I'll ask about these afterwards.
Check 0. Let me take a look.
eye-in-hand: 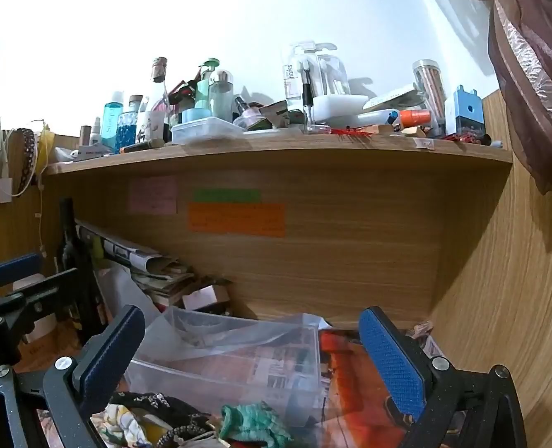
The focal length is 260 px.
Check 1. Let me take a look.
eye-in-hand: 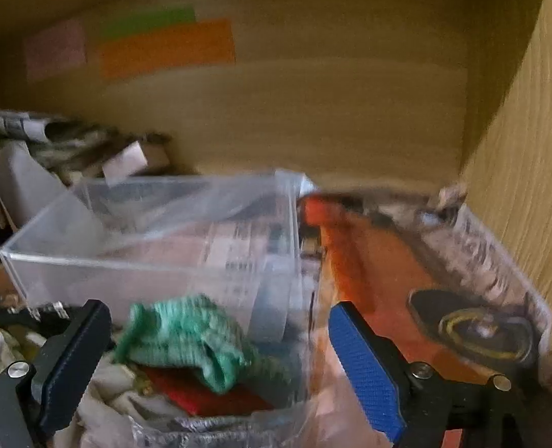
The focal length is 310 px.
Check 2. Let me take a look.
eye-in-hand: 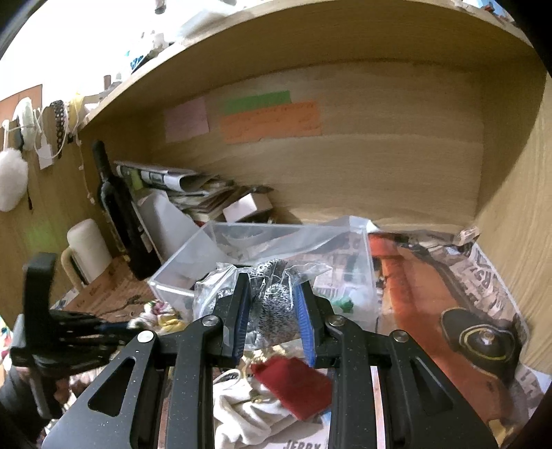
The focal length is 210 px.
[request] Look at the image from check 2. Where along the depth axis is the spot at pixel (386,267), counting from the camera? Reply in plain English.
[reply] The distance between the camera and the spot at pixel (386,267) comes out to 30 cm.
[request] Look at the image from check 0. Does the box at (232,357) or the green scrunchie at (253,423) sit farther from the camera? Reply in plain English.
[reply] Depth comparison of the box at (232,357) and the green scrunchie at (253,423): the farther is the box.
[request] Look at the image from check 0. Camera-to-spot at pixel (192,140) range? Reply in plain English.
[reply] The spot at pixel (192,140) sits 26 cm from the camera.
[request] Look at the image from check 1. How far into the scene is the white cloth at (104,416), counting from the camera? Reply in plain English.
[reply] The camera sees the white cloth at (104,416) at a depth of 12 cm.
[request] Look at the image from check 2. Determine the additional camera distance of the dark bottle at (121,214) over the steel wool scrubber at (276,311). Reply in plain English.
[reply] The depth of the dark bottle at (121,214) exceeds that of the steel wool scrubber at (276,311) by 22 cm.
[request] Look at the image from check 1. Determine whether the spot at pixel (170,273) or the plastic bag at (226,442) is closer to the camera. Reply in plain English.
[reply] Between the spot at pixel (170,273) and the plastic bag at (226,442), the one closer to the camera is the plastic bag at (226,442).
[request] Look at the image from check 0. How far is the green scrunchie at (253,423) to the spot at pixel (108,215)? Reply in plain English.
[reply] From the green scrunchie at (253,423) to the spot at pixel (108,215) it is 61 cm.
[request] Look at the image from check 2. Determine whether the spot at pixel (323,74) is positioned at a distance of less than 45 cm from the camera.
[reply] Yes.
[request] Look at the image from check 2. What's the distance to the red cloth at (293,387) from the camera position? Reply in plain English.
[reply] In camera coordinates, the red cloth at (293,387) has a depth of 14 cm.
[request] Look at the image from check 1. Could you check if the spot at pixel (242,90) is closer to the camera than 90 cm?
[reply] Yes.
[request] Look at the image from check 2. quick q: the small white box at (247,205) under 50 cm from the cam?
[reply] Yes.
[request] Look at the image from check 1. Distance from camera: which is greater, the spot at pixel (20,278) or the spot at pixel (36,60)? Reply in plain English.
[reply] From the camera's viewpoint, the farther of the spot at pixel (20,278) and the spot at pixel (36,60) is the spot at pixel (36,60).
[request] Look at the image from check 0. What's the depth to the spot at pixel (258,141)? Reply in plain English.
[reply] The camera is separated from the spot at pixel (258,141) by 26 cm.
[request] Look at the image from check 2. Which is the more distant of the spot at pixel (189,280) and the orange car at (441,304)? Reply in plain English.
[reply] Comparing the orange car at (441,304) and the spot at pixel (189,280), the more distant object is the spot at pixel (189,280).
